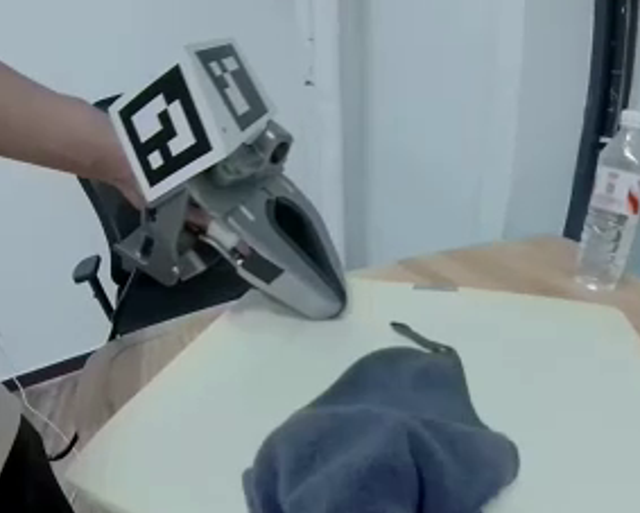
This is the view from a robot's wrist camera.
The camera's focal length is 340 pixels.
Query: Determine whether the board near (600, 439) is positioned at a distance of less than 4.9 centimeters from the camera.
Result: nope
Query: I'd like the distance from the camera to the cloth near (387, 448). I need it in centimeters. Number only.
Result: 9.4
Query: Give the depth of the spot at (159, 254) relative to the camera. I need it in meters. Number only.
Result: 0.257
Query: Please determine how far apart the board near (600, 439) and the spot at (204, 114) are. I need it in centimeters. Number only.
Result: 25.5
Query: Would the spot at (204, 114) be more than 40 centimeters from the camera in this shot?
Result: nope
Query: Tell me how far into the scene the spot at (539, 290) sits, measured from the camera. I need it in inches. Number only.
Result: 15.1
